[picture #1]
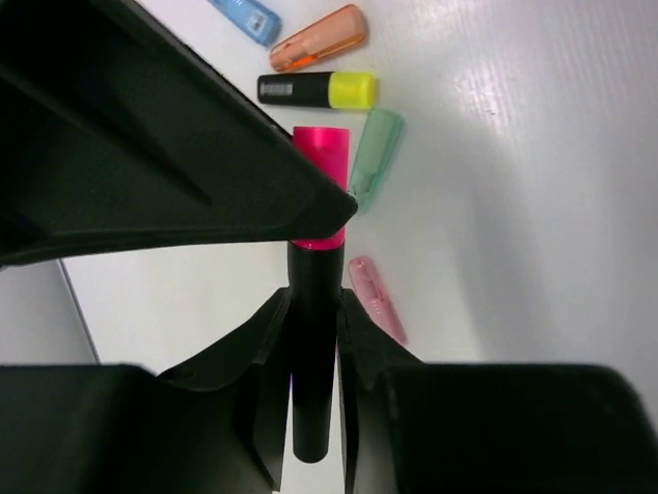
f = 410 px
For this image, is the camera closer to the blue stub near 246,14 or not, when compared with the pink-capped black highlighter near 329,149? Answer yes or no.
no
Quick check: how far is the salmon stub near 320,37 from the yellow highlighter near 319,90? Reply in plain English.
Approximately 39 mm.
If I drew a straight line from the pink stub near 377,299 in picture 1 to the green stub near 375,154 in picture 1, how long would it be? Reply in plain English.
Close to 118 mm.
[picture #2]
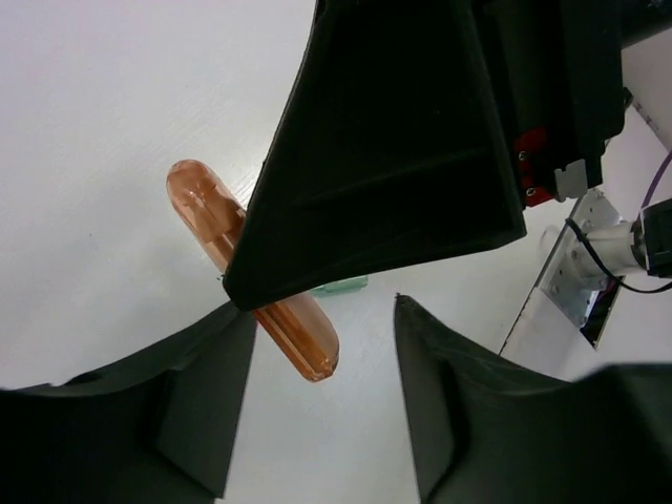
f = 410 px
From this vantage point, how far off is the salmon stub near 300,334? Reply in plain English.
135 mm from the camera.
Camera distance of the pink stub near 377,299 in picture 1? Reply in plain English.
339 mm from the camera.
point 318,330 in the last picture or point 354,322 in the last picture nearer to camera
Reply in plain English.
point 318,330 in the last picture
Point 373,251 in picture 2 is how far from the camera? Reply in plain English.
Close to 112 mm.
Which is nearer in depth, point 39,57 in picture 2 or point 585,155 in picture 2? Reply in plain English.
It looks like point 585,155 in picture 2 is nearer.
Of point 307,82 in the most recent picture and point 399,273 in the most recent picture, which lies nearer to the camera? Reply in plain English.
point 307,82 in the most recent picture
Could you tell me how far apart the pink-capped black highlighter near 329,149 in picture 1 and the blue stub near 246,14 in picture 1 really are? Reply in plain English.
About 289 mm, straight-line.
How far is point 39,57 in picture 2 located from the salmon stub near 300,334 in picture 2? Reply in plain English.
approx 362 mm
